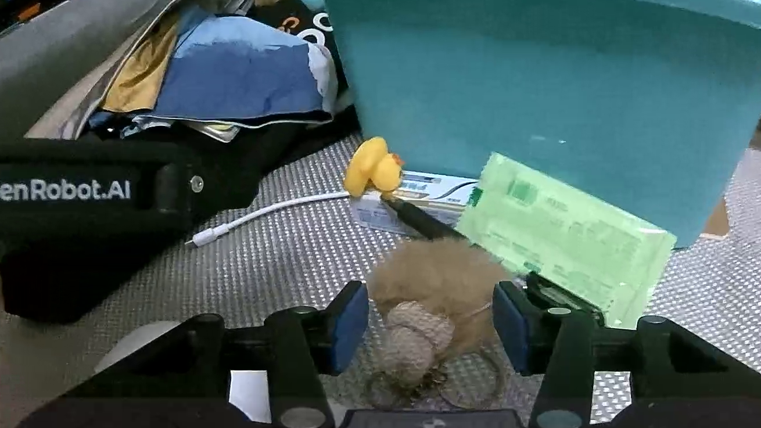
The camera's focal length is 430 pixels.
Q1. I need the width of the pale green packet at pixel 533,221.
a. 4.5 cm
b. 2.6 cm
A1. a. 4.5 cm

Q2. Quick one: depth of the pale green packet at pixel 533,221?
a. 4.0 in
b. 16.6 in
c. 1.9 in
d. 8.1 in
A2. d. 8.1 in

